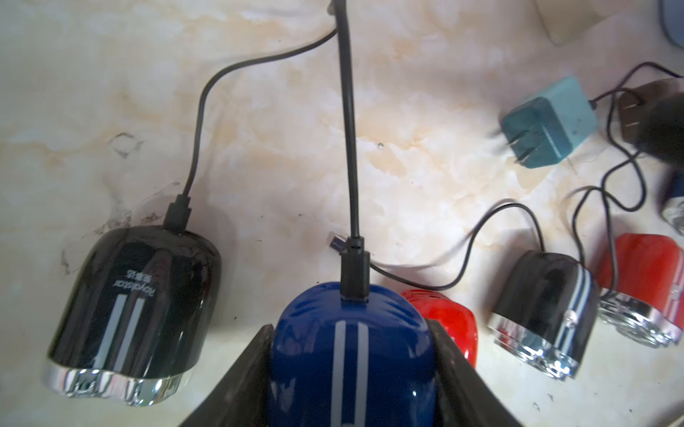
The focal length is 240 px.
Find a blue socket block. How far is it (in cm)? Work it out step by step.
Position in the image: (549, 125)
Edge pixels: (532, 97), (567, 155)
Apparent size = √((567 − 532)² + (155 − 97)²) = 68 px
Physical size ≈ 4.2 cm
Depth = focal length × physical size ÷ apparent size = 240 × 4.2 ÷ 68 = 14.8 cm
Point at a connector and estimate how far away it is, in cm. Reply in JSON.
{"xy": [176, 217], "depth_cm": 11.5}
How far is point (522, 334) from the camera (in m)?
0.143
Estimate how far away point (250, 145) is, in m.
0.140
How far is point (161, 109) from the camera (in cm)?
13.1
